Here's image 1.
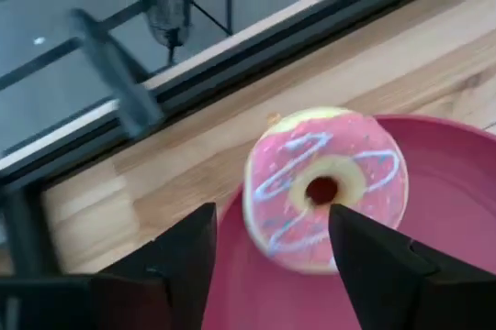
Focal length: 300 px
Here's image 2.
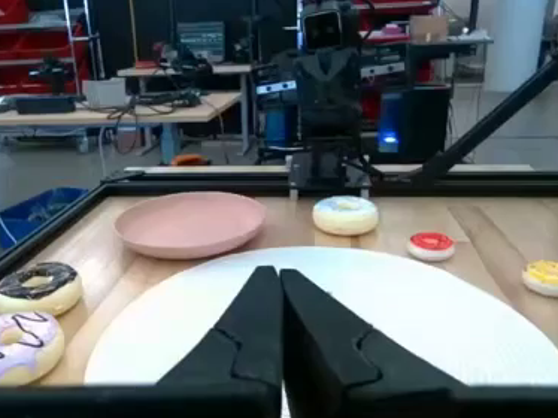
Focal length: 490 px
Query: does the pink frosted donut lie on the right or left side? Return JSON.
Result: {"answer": "left"}
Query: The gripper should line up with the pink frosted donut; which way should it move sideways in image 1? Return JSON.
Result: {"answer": "right"}
